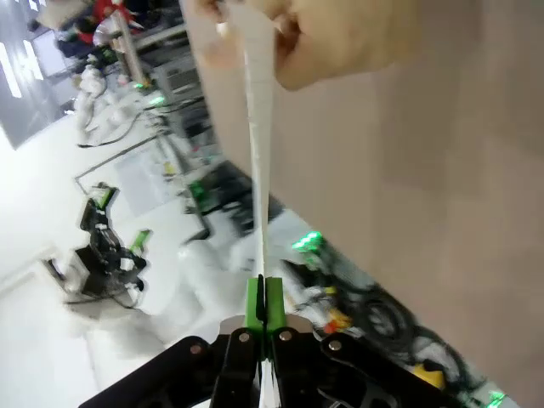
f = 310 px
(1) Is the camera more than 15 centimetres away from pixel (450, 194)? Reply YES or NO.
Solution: YES
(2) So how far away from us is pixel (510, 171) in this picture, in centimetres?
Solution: 20.0 centimetres, roughly.
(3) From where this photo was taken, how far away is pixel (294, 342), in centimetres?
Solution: Looks like 9.6 centimetres.
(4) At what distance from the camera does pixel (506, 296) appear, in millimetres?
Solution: It's 250 millimetres away.
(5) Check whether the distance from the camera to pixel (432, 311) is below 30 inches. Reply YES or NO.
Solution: YES
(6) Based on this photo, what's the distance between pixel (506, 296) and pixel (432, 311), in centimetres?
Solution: Close to 14.1 centimetres.
